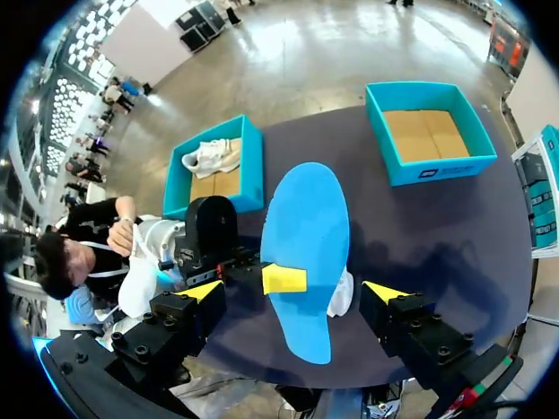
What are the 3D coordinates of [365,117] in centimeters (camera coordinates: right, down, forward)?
(29.9, -33.3, 56.4)

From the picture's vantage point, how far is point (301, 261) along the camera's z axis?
17.0 centimetres

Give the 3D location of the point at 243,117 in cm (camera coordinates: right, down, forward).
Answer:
(-12.4, -30.9, 57.3)

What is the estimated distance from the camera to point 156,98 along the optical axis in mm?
3407

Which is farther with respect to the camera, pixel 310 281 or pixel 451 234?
pixel 451 234

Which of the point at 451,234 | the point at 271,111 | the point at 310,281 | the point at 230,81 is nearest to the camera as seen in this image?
the point at 310,281

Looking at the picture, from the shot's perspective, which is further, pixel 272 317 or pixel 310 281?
pixel 272 317

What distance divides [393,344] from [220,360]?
2.605 ft

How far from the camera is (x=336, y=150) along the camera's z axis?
1.894ft

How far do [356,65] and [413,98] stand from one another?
68.25 inches

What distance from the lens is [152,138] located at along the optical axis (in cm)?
273.7

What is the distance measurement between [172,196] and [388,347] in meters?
0.786

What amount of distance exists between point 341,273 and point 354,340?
1.474 feet

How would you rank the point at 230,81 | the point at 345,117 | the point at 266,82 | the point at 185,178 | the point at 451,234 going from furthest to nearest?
the point at 230,81, the point at 266,82, the point at 185,178, the point at 345,117, the point at 451,234

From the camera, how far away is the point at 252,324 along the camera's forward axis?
545 mm

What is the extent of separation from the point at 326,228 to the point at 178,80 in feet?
16.135

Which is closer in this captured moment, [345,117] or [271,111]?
[345,117]

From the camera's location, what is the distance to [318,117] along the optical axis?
630 millimetres

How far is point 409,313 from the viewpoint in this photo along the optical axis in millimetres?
55

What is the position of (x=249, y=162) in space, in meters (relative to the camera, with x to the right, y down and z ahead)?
(-0.093, -0.144, 0.570)

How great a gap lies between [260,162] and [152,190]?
93.87 inches

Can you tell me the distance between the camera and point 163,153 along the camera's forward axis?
2.375 m

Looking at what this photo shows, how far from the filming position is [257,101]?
187.5 centimetres
